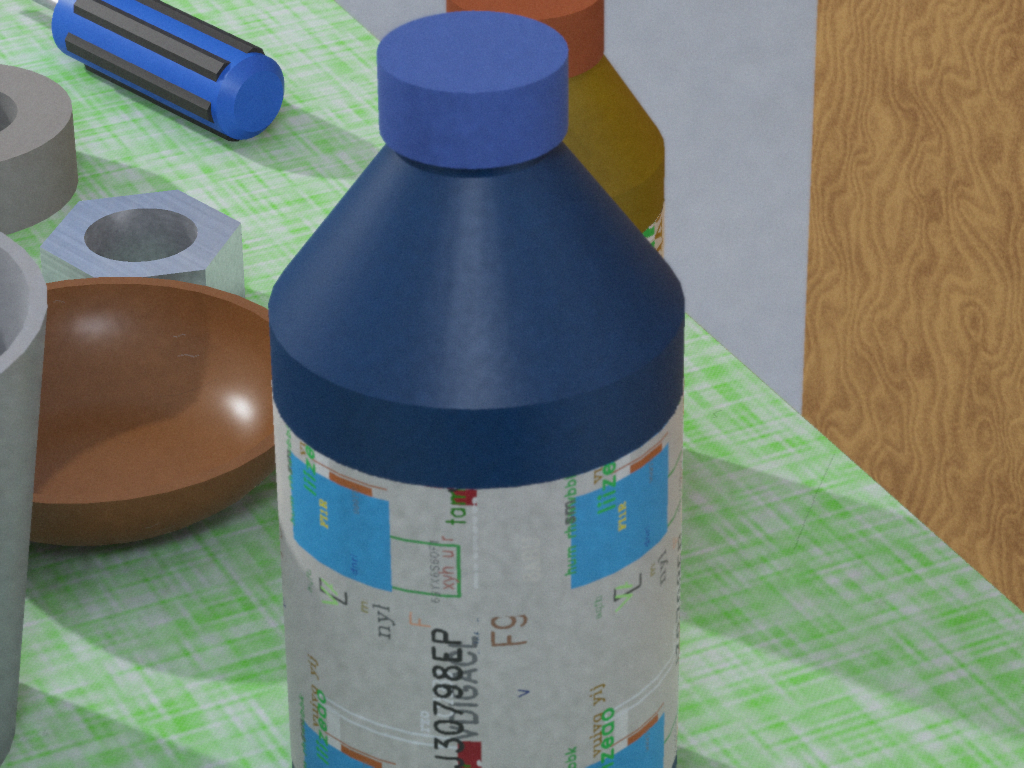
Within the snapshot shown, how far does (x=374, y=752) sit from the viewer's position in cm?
57.5

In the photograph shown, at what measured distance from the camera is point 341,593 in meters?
0.563

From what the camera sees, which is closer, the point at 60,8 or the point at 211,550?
the point at 211,550

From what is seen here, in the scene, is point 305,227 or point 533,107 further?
point 305,227

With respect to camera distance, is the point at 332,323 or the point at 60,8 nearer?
the point at 332,323

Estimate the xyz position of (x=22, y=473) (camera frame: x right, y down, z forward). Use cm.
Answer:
(-8.4, 1.5, 59.5)

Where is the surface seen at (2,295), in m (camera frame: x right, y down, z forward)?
(-0.090, -0.016, 0.613)

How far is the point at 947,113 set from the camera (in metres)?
1.024

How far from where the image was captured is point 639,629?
0.572 meters

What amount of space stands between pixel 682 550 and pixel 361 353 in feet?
0.528

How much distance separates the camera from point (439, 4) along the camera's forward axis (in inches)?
104.59

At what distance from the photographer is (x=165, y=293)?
73.3cm

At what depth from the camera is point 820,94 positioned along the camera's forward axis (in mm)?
1090

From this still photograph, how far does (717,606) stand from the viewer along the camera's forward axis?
2.198 ft

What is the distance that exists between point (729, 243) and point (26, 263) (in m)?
1.734

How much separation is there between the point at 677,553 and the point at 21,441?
113mm

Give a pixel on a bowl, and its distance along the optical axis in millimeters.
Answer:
[148,408], 727 millimeters

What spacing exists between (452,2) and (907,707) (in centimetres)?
15.6
